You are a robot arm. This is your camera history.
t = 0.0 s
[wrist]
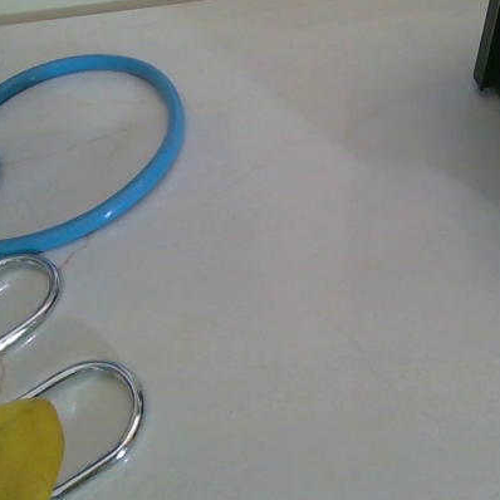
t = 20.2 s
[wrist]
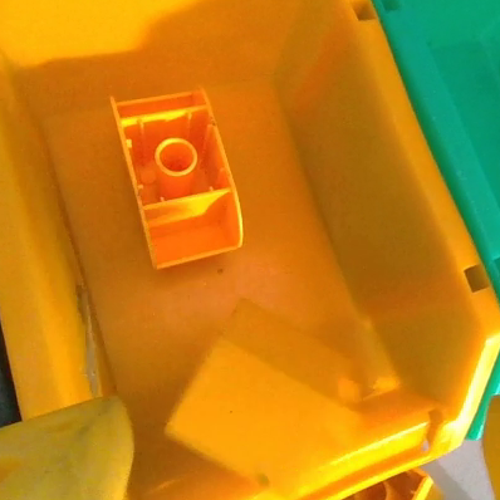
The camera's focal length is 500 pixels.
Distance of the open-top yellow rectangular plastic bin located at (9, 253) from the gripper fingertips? The open-top yellow rectangular plastic bin located at (9, 253) sits 3.0 inches from the gripper's fingertips.
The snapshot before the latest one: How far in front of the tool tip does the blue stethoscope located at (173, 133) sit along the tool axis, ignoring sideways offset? Measured along the approach axis, the fingertips are short of the blue stethoscope located at (173, 133) by 7.1 inches.
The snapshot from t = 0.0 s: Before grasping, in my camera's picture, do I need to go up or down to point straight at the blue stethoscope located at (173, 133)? Per the wrist feed, pointing the jaws at the blue stethoscope located at (173, 133) needs a move up.
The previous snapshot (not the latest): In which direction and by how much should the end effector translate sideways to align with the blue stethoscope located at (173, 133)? The horizontal offset in the image from the tool tip to the blue stethoscope located at (173, 133) is 2.6 inches left.
